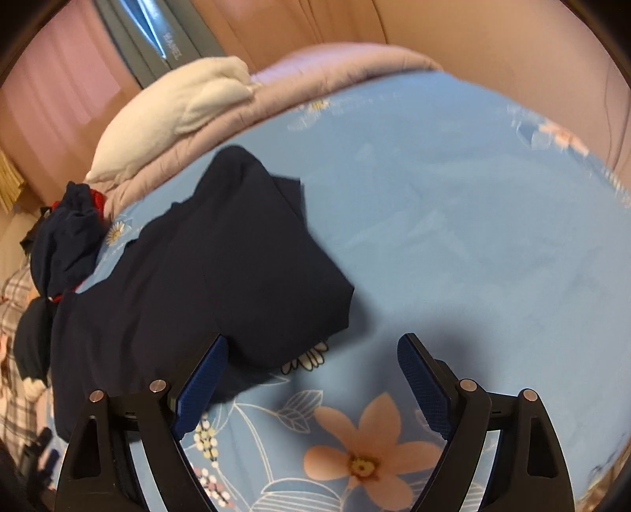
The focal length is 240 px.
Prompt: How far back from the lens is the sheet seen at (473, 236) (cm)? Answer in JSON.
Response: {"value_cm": 16.4}

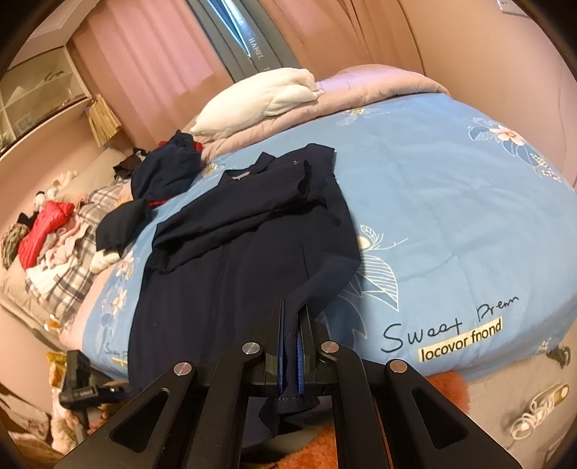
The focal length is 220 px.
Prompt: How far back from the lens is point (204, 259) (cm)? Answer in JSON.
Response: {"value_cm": 38.9}

